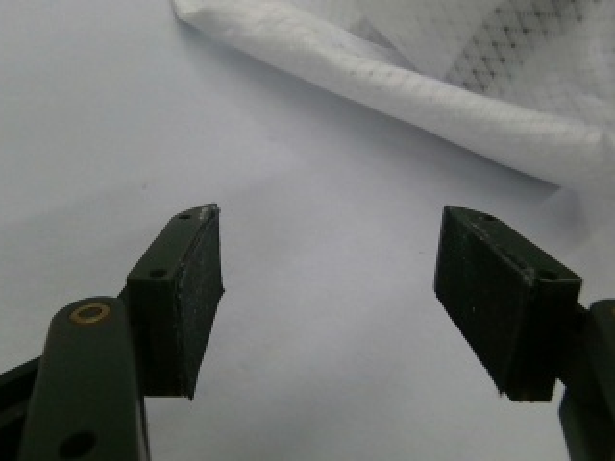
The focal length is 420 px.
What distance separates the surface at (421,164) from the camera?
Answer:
0.203m
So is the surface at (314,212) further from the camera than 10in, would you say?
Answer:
no
